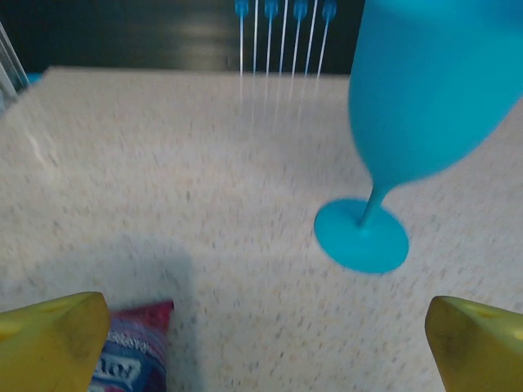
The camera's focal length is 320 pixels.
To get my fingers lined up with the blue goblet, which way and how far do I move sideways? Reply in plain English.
Measured left/right from the fingertips, the blue goblet sits 6.7cm right.

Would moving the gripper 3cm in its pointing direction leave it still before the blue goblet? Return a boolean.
true

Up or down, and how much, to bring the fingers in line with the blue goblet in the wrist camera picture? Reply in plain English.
To bring the jaws onto the blue goblet vertically in the wrist view, the gripper should travel 5.8cm up.

